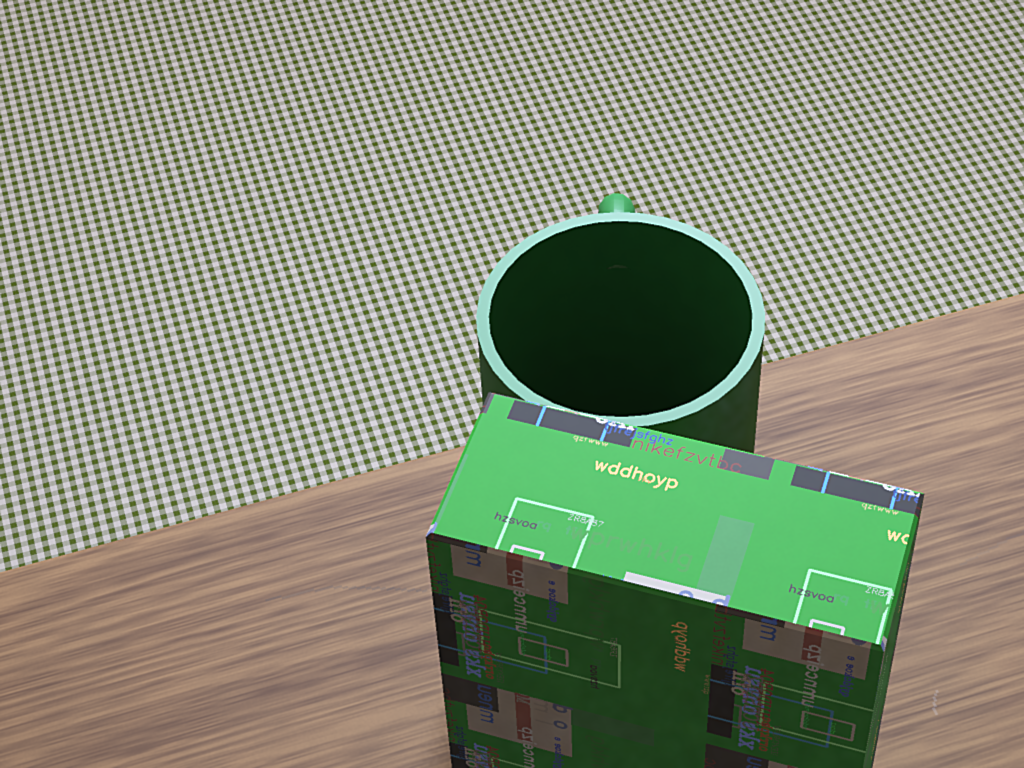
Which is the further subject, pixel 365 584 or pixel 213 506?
pixel 213 506

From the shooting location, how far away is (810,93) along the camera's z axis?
1.699m

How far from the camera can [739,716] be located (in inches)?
15.54

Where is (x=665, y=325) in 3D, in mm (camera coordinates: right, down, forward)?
(40, -15, 551)

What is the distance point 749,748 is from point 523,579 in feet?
0.191

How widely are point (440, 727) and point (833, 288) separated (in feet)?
3.454

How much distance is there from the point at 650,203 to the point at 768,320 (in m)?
0.148

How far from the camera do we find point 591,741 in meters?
0.420

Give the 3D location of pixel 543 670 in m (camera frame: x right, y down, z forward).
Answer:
(0.006, 0.055, 0.405)

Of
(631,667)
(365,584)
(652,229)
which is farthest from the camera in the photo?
(365,584)

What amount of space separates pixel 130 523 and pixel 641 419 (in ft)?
3.306

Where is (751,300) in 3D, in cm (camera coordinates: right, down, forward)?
(5.8, -2.0, 50.6)

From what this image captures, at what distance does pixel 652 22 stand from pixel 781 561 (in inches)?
56.20

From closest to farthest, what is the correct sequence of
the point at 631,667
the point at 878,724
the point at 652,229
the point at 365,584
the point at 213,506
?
the point at 631,667
the point at 878,724
the point at 652,229
the point at 365,584
the point at 213,506

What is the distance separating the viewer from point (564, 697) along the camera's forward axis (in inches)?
16.15

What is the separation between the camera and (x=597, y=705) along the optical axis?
0.408 m

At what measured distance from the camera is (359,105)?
170.9cm

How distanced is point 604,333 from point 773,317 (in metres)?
1.003

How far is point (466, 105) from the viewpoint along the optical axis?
1704mm

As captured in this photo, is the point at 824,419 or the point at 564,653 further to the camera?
the point at 824,419

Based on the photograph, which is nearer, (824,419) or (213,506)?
(824,419)

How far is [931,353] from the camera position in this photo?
0.630m

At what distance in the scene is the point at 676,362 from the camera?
0.560m
